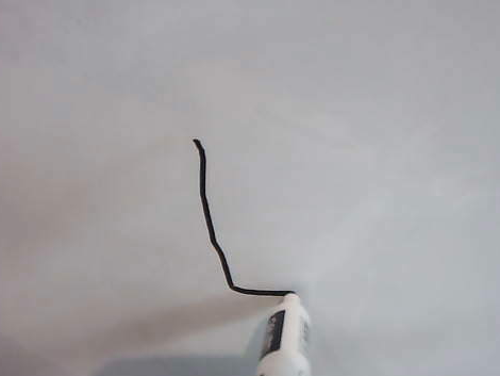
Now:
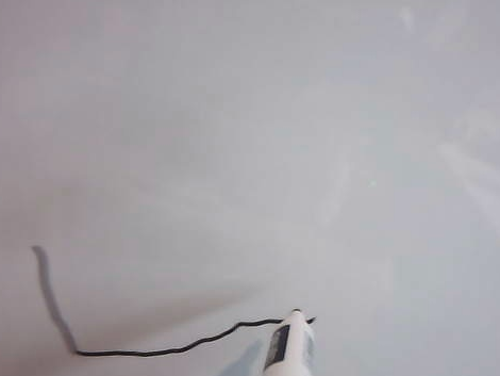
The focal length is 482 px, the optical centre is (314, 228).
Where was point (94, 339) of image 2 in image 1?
[231, 270]
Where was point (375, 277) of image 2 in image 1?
out of view
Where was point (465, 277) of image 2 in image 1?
out of view
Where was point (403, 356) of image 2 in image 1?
out of view
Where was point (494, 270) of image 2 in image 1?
out of view
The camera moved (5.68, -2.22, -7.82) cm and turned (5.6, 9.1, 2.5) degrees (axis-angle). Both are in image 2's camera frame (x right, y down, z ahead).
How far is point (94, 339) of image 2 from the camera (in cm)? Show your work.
Match in image 1: (231, 270)
Lens distortion: small
Without the rotation = (231, 270) rotated by (-5.6, -9.1, -2.5) degrees = (151, 326)
Parallax in x = 151 − 94 = 57 px
Pixels from centre = 151 − 314 = -163 px
Depth = (focal length × move right − pixels from centre × move ahead) / parallax = (482 × 5.68 − (-163) × (-7.82)) / 57 = (2737.76 − 1274.66) / 57 = 1463.1 / 57 = 25.7 cm
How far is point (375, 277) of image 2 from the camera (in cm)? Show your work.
Match in image 1: out of view, so can't triangulate
Estimated depth ≈ 23.1 cm
